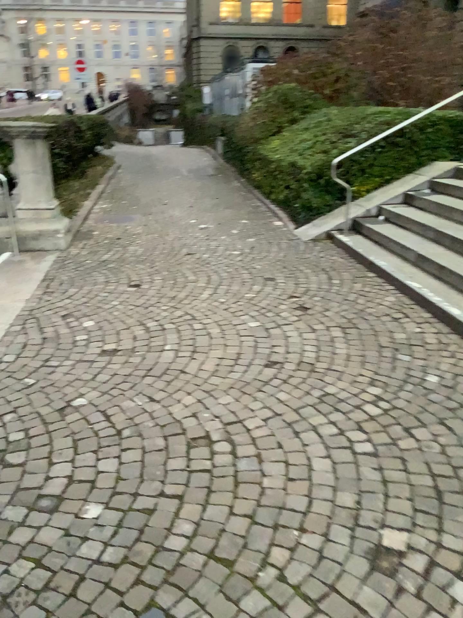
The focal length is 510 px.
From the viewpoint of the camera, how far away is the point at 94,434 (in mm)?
2646

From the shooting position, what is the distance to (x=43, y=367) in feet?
11.1

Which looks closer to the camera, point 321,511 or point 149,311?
point 321,511

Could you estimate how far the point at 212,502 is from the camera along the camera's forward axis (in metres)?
2.15

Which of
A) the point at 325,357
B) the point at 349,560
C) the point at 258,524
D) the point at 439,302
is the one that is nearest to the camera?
the point at 349,560

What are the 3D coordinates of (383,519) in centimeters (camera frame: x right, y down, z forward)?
(62, 87, 205)

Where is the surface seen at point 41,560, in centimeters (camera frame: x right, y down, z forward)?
(-71, 96, 191)

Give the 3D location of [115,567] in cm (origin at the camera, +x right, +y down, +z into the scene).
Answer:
(-42, 96, 185)

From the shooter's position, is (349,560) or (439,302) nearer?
(349,560)

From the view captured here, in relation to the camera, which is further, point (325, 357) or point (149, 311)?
point (149, 311)

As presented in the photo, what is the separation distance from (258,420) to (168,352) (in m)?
1.03

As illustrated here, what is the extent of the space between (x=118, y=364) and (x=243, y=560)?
1809 mm

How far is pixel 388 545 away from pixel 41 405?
1.99 m

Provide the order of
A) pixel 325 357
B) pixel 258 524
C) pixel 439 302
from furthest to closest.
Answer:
1. pixel 439 302
2. pixel 325 357
3. pixel 258 524

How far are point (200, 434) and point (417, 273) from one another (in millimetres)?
2981

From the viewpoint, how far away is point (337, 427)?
2672mm

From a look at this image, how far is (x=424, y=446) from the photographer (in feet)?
8.23

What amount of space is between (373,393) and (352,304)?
1493 millimetres

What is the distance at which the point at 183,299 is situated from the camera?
15.0 ft

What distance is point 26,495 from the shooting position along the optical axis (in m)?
2.25

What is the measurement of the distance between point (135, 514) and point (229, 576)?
504 millimetres

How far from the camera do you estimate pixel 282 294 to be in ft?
15.1

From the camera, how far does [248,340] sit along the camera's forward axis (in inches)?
146
